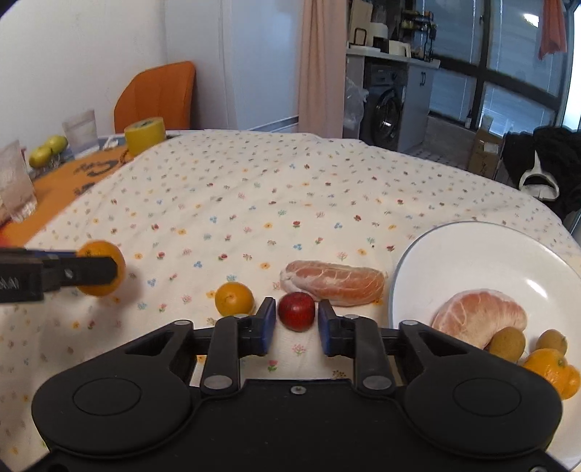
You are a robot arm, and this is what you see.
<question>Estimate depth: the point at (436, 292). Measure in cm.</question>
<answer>Looks like 16.8 centimetres.</answer>
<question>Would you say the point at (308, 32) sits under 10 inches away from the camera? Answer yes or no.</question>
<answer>no</answer>
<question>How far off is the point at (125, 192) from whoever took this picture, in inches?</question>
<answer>11.1 inches.</answer>
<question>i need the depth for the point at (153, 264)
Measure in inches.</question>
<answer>About 8.1 inches from the camera.</answer>
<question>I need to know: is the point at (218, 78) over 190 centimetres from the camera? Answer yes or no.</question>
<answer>no</answer>
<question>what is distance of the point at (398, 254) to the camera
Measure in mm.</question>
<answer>The camera is 212 millimetres from the point at (398, 254).</answer>
